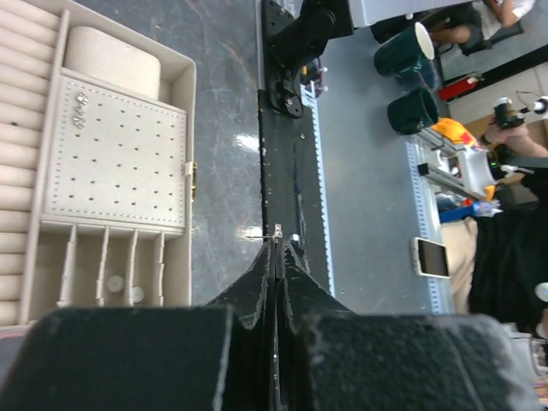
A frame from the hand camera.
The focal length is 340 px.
[request] Estimate depth: the spot at 510,21. Reply in plain English.
[reply] Close to 2.83 meters.
[request] What's the depth of the spot at 449,29 in this frame? Reply in plain English.
[reply] I'd estimate 2.94 meters.
[request] Report the point-to-point distance between the spot at 359,180 and the spot at 510,21. Reply in plain English.
[reply] Somewhere around 3.24 meters.
[request] Hey, which is nearer the camera, the spot at 359,180 or the spot at 503,83? Reply in plain English.
[reply] The spot at 359,180 is nearer.
[request] What's the front-to-back distance from the spot at 80,242 to the spot at 502,266, relative to the camera? Reply in plain English.
[reply] By about 0.67 meters.
[request] Let me know whether the spot at 527,17 is farther from the camera than 1 meter. Return a boolean.
[reply] true
